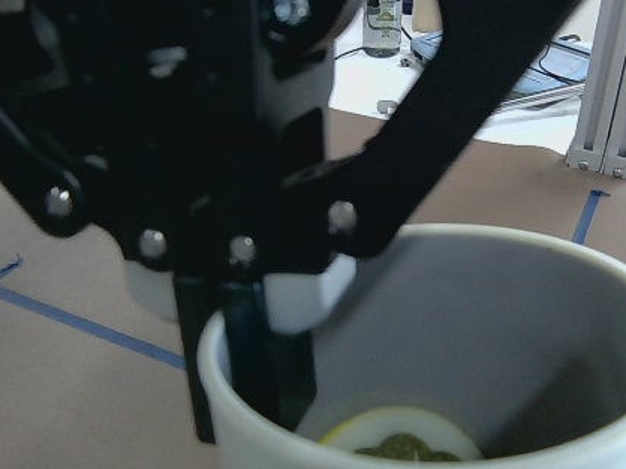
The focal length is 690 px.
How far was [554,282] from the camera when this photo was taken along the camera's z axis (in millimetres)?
153

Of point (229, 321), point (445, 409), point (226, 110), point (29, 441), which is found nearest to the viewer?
point (226, 110)

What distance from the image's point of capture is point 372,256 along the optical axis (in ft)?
0.434

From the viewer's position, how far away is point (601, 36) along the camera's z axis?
580 millimetres

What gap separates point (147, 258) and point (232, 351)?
27mm

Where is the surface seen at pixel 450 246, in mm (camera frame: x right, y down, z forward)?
(33, 3, 167)

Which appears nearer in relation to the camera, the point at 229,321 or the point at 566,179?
the point at 229,321

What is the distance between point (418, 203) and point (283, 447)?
0.047 m

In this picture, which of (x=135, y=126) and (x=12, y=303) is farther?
(x=12, y=303)

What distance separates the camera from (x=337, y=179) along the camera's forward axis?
0.127 m

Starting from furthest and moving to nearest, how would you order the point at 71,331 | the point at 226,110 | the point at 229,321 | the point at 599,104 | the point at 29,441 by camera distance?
the point at 599,104 → the point at 71,331 → the point at 29,441 → the point at 229,321 → the point at 226,110

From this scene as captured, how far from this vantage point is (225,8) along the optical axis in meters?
0.118

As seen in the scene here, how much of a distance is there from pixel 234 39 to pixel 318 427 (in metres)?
0.098

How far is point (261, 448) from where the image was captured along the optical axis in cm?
11.4

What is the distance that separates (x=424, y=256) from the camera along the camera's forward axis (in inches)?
6.70

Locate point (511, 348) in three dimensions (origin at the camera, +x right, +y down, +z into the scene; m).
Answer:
(0.048, 0.028, 0.166)

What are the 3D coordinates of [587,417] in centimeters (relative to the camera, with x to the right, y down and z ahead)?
(6.0, 4.0, 14.9)

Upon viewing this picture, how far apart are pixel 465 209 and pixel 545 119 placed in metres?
0.448

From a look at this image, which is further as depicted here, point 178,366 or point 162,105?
point 178,366

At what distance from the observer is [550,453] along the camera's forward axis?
9.8cm

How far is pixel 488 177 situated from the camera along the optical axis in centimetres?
66.0

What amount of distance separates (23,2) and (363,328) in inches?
4.14

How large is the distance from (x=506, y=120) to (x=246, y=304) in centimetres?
90.5
